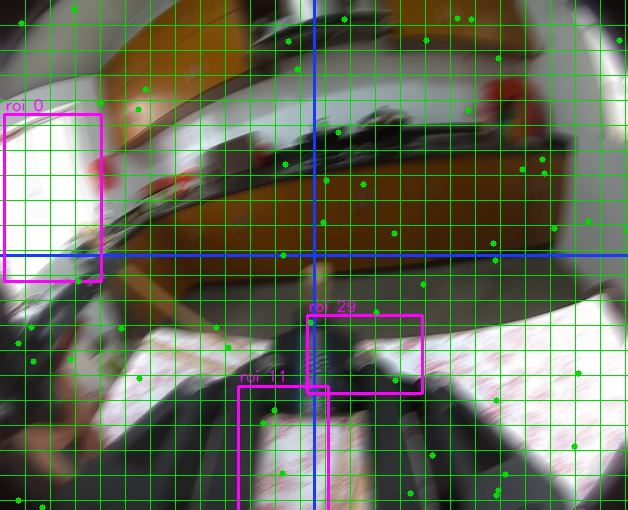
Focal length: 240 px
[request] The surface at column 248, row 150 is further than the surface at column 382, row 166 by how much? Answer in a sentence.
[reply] The depth offset of the surface at column 248, row 150 relative to the surface at column 382, row 166 is 1.9 feet.
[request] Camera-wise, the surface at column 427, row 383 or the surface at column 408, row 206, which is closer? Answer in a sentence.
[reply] Checking the surface at column 427, row 383 against the surface at column 408, row 206, the one with less depth is the surface at column 427, row 383.
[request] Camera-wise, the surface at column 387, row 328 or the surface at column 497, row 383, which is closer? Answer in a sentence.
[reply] Of the surface at column 387, row 328 and the surface at column 497, row 383, the lower depth value goes to the surface at column 497, row 383.
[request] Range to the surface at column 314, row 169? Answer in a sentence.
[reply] The depth of the surface at column 314, row 169 is 4.1 feet.
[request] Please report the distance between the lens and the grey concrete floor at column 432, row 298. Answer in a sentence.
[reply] The camera is separated from the grey concrete floor at column 432, row 298 by 4.1 feet.
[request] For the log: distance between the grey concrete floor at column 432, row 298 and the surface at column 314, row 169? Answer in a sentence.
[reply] The direct distance between the grey concrete floor at column 432, row 298 and the surface at column 314, row 169 works out to 3.2 feet.
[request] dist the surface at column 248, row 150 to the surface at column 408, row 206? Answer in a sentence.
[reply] The 3D distance between the surface at column 248, row 150 and the surface at column 408, row 206 comes to 4.2 feet.
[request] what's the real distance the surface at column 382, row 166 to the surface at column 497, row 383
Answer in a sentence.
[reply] The direct distance between the surface at column 382, row 166 and the surface at column 497, row 383 works out to 3.7 feet.
